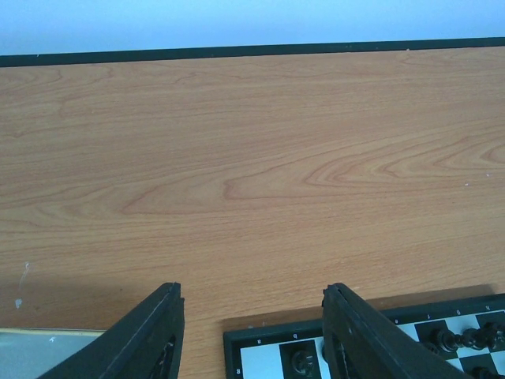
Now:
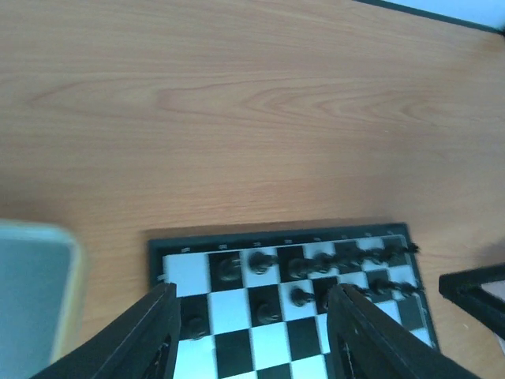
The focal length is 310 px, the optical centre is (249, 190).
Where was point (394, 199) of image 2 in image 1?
[487, 263]
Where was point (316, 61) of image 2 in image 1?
[376, 122]
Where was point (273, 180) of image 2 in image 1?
[342, 257]
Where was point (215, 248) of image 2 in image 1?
[288, 338]
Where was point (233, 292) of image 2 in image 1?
out of view
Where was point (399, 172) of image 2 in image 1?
[490, 230]
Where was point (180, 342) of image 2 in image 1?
out of view
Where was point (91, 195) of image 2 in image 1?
hidden
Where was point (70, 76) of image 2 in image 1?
[151, 182]
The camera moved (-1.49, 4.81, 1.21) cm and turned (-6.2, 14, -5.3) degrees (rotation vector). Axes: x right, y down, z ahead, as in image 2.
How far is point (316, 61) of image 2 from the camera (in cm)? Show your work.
Same point in image 1: (376, 122)
Lens distortion: small
Without the rotation = (376, 122) rotated by (6.2, -14, 5.3) degrees = (303, 100)
Shift in y = 100 - 61 = 39 px
Pixels from centre = 100 - 190 = -90 px
Depth = (focal length * move down - pixels from centre * move ahead) / shift = (310 * 4.81 - (-90) * 1.21) / 39 = (1491.1 - (-108.9)) / 39 = 1600 / 39 = 41.0 cm
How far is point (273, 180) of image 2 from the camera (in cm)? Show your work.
Same point in image 1: (342, 257)
Lens distortion: small
Without the rotation = (342, 257) rotated by (6.2, -14, 5.3) degrees = (258, 225)
Shift in y = 225 - 180 = 45 px
Pixels from centre = 225 - 190 = 35 px
Depth = (focal length * move down - pixels from centre * move ahead) / shift = (310 * 4.81 - 35 * 1.21) / 45 = (1491.1 - 42.35) / 45 = 1448.75 / 45 = 32.2 cm
